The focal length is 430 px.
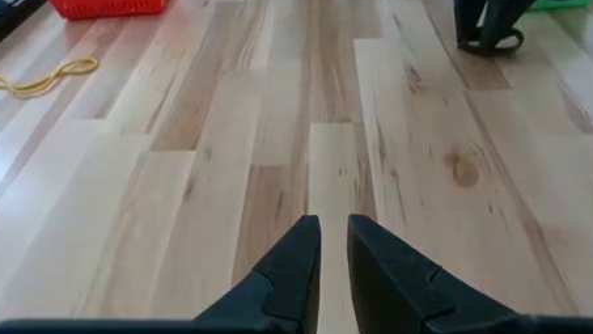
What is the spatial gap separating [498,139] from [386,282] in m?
0.28

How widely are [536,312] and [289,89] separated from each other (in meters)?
0.26

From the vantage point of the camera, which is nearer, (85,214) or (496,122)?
(85,214)

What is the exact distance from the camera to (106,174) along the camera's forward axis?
31.5 centimetres

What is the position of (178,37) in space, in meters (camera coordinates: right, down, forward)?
(-0.132, -0.145, 0.474)

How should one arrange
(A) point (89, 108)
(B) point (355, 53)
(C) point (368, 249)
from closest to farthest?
(C) point (368, 249), (A) point (89, 108), (B) point (355, 53)

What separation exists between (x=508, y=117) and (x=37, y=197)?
1.189 feet

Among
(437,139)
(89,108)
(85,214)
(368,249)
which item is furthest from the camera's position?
(89,108)

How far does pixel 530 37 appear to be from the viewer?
0.43m

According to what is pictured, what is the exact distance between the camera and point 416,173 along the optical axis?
299 millimetres

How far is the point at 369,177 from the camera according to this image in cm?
29.8

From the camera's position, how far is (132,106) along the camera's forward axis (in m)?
0.38

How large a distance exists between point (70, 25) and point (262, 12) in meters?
0.24

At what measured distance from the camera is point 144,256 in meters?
0.26

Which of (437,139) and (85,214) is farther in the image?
(437,139)

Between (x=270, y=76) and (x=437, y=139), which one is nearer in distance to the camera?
(x=437, y=139)

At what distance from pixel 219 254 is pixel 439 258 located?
0.13m

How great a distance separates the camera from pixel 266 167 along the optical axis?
0.31 meters

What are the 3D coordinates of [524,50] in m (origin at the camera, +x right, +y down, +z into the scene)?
(0.224, -0.114, 0.411)

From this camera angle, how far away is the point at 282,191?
0.29m

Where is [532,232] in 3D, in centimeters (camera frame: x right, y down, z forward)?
(14.4, 4.0, 25.7)

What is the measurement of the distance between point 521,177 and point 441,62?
0.16m

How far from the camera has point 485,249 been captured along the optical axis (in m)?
0.25
